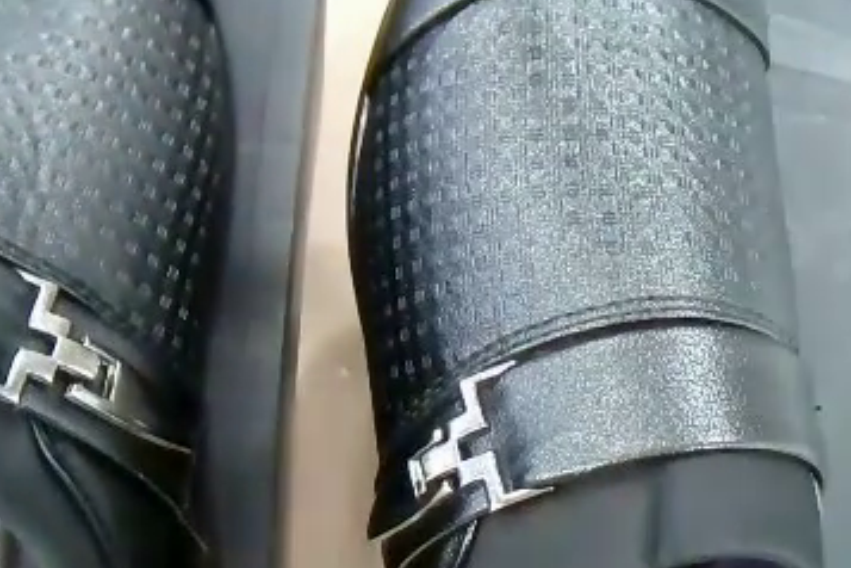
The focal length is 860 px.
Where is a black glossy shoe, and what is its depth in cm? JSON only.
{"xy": [570, 263], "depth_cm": 14.0}
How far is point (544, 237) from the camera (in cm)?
14.3
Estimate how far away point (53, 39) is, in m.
0.14
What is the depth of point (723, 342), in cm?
13.4
